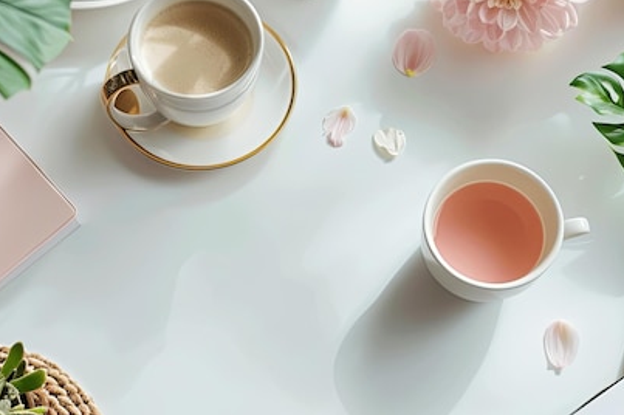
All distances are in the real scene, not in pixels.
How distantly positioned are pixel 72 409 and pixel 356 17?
472 millimetres

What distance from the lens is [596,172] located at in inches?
39.0

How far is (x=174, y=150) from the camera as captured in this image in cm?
95

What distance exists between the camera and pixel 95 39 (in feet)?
3.26

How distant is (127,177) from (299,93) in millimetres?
187

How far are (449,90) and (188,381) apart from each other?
38cm

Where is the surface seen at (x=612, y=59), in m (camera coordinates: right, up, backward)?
(0.30, 0.15, -1.02)

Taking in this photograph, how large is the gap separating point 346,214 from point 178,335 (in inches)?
7.7

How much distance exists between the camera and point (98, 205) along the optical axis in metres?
0.95

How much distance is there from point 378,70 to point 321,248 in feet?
0.63

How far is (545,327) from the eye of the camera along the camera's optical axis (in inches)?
37.3

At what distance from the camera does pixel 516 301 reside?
954 millimetres

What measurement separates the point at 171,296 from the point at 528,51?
0.43 meters

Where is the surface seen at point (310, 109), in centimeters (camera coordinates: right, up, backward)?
(0, 10, -99)

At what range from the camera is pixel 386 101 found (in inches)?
39.3

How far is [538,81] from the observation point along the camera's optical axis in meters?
1.01

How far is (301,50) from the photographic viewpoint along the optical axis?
101cm

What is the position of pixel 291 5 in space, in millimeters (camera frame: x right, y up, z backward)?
(-20, 205, -1019)
